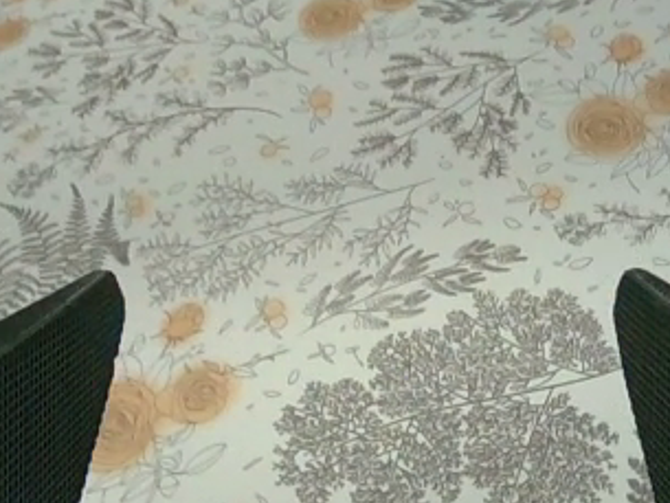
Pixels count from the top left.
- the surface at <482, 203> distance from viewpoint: 0.43 meters
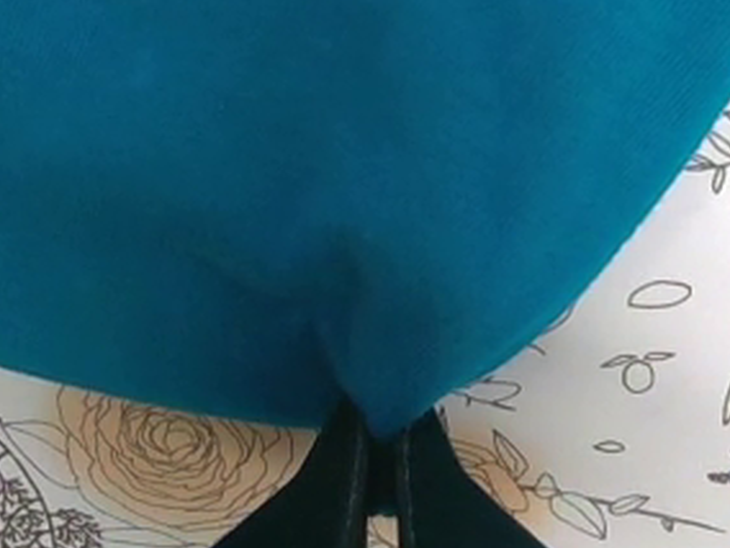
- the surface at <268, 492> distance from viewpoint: 0.16 meters
